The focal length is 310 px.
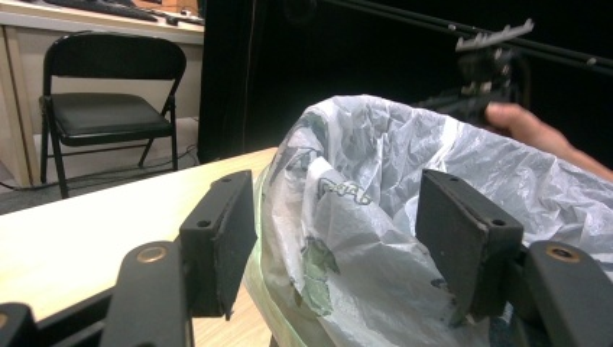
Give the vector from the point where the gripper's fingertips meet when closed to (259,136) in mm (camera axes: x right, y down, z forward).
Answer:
(-271, -209, 1644)

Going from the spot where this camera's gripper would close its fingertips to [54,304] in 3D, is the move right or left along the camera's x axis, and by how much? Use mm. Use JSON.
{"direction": "left", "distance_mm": 269}

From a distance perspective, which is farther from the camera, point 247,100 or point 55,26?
point 247,100

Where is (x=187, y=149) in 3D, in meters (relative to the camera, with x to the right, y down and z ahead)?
(-0.705, -0.137, 1.855)

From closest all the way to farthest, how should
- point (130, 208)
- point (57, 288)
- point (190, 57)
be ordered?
point (57, 288), point (130, 208), point (190, 57)

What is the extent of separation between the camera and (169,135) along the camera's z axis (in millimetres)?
1312

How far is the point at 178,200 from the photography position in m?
0.517

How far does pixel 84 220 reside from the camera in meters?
0.426

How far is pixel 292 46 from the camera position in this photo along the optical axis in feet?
4.974

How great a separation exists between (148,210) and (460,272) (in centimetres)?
48.7

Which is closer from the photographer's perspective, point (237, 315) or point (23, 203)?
point (237, 315)

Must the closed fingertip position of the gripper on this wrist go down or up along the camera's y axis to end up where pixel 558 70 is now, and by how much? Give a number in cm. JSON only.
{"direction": "up", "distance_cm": 31.9}

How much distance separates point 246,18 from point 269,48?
0.206 metres

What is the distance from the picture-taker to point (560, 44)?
93.7 cm

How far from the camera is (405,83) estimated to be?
1.223 m

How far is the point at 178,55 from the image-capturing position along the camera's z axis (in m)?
1.157

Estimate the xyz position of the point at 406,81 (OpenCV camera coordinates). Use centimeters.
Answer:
(39.5, -35.6, 121.9)

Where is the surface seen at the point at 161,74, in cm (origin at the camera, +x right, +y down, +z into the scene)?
(-55.0, -37.4, 118.3)

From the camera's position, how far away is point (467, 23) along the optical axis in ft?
3.488

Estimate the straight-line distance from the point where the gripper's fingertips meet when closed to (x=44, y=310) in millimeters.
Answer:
362

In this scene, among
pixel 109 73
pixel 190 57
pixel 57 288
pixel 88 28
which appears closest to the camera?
pixel 57 288

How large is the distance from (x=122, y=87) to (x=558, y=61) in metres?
1.692

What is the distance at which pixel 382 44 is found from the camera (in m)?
1.245

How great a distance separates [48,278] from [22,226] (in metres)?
0.104

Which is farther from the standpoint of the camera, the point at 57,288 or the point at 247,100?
the point at 247,100

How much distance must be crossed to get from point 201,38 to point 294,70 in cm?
52.0

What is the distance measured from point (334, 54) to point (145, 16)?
94.4cm
